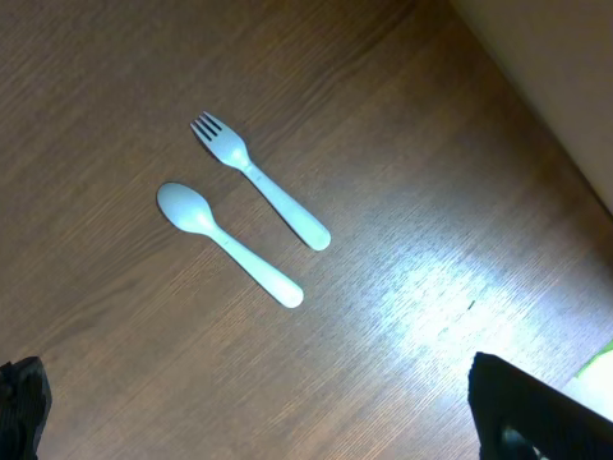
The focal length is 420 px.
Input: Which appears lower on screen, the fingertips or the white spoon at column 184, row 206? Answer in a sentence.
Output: In the image, the fingertips appear lower than the white spoon at column 184, row 206.
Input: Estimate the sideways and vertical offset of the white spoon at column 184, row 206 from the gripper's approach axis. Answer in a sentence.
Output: The sideways and vertical offset from the gripper's axis to the white spoon at column 184, row 206 is 56 millimetres to the left and 58 millimetres down.
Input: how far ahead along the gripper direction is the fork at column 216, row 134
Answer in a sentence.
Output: The gripper's remaining advance to be level with the fork is 282 millimetres.
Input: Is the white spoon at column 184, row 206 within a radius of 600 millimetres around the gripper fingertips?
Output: yes
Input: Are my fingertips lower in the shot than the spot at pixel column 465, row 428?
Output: No.
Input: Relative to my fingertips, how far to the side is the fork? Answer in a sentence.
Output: Laterally, the fork lies away from the gripper tips by 29 millimetres to the left.
